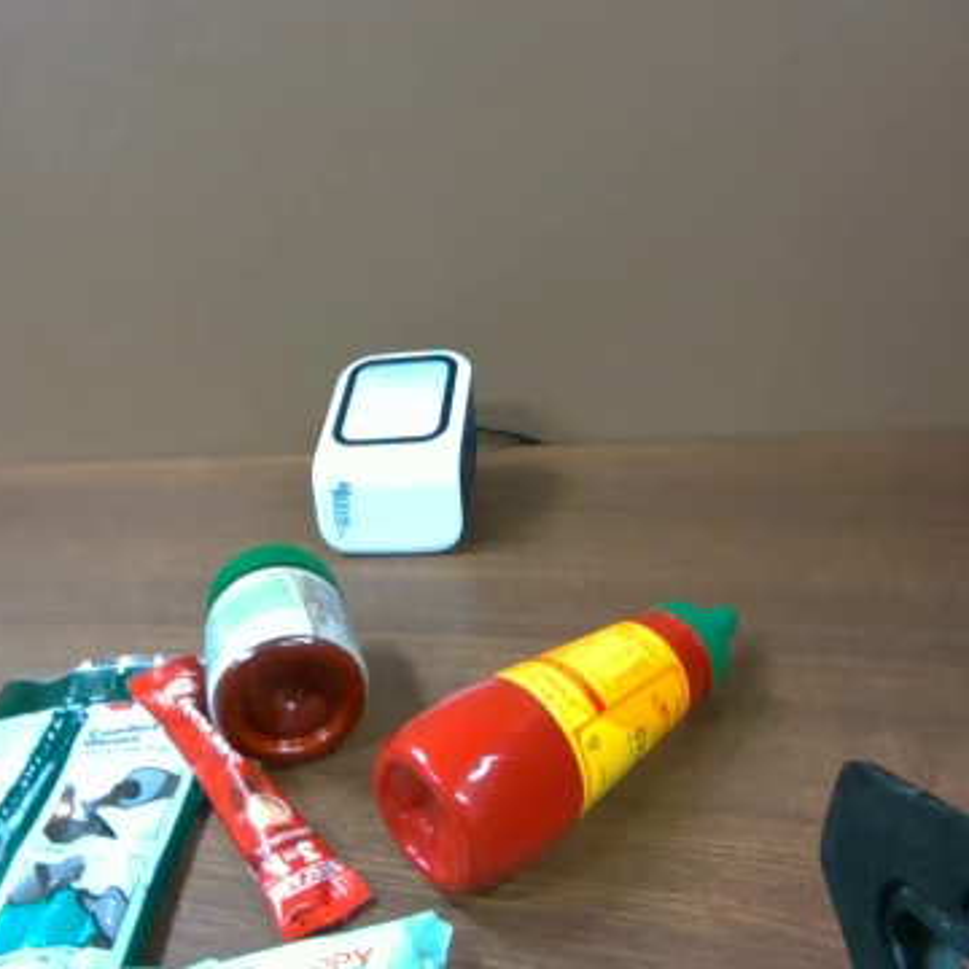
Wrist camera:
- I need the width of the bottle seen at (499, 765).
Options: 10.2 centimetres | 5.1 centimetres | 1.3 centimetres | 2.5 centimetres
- 5.1 centimetres
